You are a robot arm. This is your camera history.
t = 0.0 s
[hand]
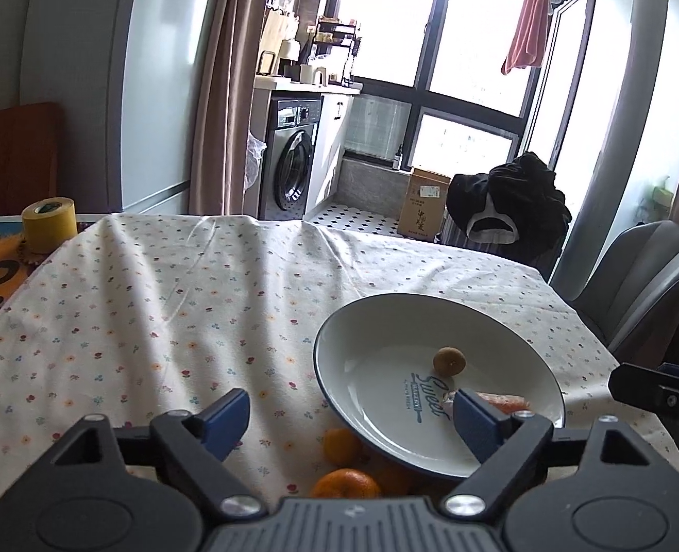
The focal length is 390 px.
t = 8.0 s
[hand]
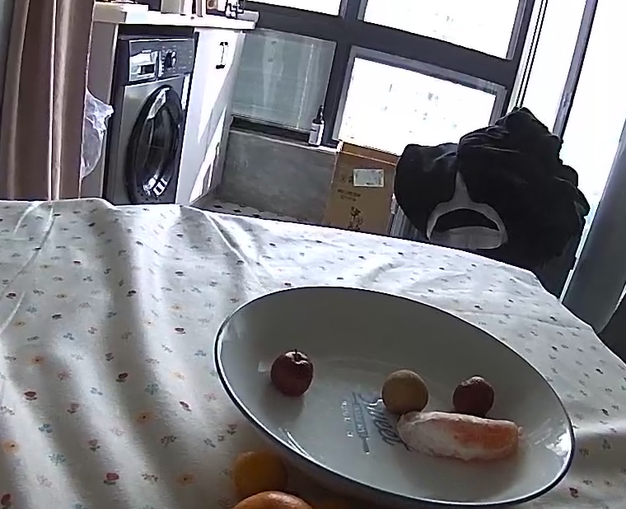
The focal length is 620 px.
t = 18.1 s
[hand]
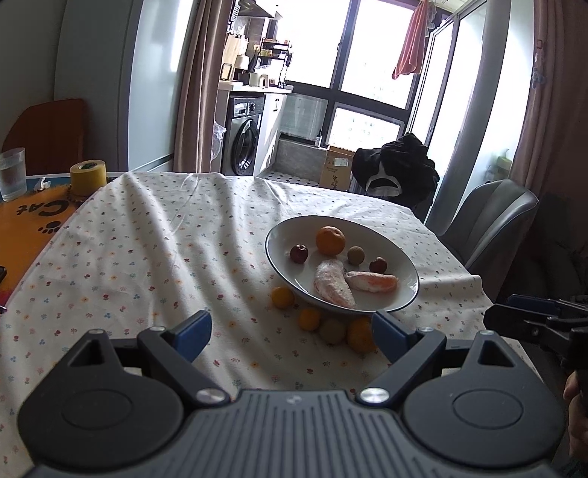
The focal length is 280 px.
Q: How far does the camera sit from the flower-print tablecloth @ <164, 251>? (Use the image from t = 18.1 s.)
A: approx. 0.33 m
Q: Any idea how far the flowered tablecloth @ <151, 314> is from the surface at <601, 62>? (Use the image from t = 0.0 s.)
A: approx. 1.97 m
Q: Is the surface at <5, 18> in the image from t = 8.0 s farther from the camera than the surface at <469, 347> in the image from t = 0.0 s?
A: yes
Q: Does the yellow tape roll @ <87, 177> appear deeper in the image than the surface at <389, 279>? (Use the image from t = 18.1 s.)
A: yes
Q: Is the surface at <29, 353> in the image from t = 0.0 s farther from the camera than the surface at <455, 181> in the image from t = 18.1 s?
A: no
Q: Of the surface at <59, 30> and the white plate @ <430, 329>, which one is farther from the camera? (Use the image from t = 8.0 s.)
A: the surface at <59, 30>
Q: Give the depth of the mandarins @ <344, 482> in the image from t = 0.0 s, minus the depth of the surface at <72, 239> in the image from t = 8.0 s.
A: -0.32 m
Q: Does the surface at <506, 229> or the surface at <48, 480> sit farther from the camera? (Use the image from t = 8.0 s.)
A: the surface at <506, 229>
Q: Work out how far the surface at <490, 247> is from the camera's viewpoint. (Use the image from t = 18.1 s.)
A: approx. 0.89 m
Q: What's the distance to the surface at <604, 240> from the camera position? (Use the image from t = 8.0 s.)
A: approx. 1.36 m
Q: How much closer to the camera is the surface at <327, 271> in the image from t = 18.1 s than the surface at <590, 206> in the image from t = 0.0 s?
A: 0.80 m
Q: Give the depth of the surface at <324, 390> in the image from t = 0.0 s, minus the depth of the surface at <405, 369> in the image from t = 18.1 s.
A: 0.17 m
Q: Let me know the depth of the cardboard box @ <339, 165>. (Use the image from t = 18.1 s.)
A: approx. 2.55 m
